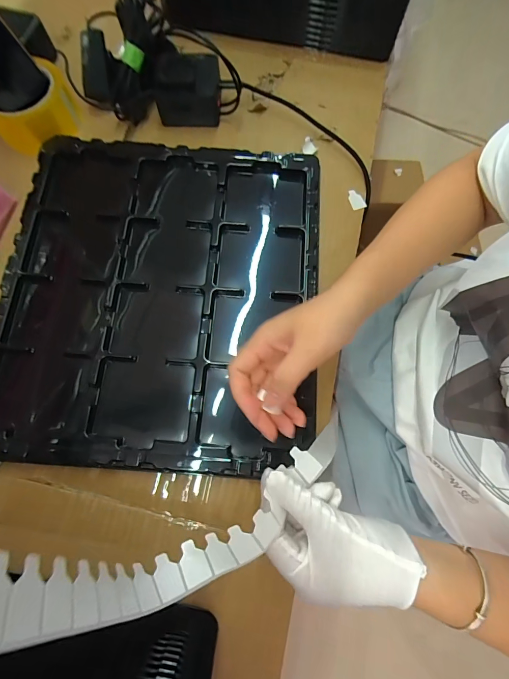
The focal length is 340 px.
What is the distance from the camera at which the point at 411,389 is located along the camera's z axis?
1.259 feet

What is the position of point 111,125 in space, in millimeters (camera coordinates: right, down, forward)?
(-199, -297, 467)

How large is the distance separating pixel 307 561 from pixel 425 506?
23.8cm

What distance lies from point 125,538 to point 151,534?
0.080ft

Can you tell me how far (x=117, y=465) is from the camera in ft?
1.053

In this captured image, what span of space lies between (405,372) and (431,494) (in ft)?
0.477

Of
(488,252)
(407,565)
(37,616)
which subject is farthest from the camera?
(488,252)

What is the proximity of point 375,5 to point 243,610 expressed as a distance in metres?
0.744

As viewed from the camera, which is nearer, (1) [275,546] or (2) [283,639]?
(1) [275,546]

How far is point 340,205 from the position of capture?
0.421 meters

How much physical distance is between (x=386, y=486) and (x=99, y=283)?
0.416 metres

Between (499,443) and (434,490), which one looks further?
(434,490)

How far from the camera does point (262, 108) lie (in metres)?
0.465

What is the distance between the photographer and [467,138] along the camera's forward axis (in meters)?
1.447

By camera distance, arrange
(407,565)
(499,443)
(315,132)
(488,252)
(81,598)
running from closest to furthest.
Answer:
(81,598), (407,565), (488,252), (499,443), (315,132)

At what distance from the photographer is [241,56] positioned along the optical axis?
508mm

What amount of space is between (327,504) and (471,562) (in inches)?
4.97

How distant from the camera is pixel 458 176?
32.9 cm

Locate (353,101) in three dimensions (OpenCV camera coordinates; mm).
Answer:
(138, -332, 469)

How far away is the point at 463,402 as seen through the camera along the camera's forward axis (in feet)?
1.088

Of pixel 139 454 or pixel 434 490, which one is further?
pixel 434 490

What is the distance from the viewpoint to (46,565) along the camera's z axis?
0.492ft

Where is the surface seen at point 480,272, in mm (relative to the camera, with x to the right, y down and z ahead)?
(191, -57, 284)
